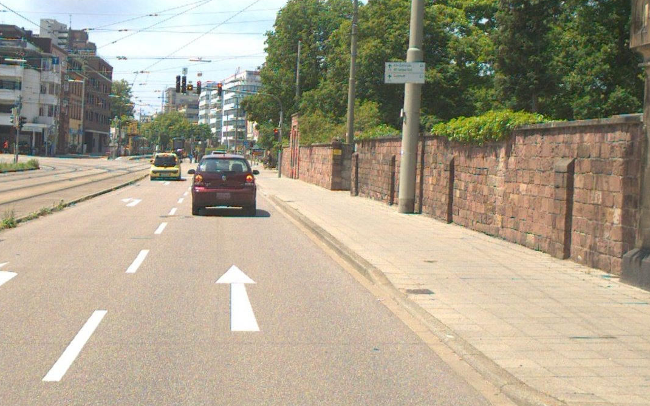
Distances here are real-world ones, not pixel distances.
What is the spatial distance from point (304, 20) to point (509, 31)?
144 feet

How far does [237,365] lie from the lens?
722 cm

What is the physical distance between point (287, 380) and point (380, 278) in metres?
5.25

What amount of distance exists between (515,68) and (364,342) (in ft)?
96.1

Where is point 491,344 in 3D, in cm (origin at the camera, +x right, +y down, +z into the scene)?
(134, 109, 812)

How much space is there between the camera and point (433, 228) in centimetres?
1916

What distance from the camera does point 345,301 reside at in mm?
10184

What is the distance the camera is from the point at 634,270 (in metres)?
12.4

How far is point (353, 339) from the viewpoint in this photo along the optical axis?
328 inches

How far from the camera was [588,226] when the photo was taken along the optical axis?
1399 cm

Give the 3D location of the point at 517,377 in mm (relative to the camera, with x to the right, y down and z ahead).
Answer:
(1324, 1145, 6943)

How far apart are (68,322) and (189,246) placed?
23.9 ft

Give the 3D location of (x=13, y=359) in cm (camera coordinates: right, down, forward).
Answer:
(-233, 112, 722)

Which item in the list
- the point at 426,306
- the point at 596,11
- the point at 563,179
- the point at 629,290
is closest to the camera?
the point at 426,306

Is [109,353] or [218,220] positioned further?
[218,220]

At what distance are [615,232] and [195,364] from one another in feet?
25.0

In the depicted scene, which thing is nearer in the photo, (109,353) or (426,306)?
(109,353)

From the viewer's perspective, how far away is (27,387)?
6.36 meters

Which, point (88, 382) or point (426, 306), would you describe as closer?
point (88, 382)

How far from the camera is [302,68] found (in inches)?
2932

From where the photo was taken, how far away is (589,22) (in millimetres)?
56263

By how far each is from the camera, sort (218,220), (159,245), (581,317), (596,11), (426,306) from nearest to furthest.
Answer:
(581,317) → (426,306) → (159,245) → (218,220) → (596,11)

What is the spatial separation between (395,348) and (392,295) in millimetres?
2871
